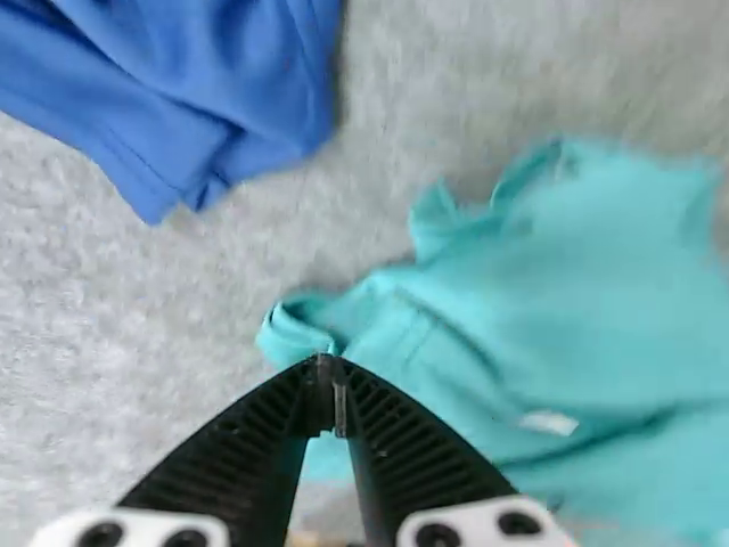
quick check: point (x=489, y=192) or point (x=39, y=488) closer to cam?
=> point (x=489, y=192)
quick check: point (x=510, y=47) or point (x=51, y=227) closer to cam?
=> point (x=510, y=47)
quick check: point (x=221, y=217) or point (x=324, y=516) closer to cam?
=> point (x=221, y=217)
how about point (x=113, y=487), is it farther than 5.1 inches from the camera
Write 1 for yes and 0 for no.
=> 1
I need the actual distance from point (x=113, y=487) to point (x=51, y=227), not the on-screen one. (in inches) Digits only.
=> 5.7
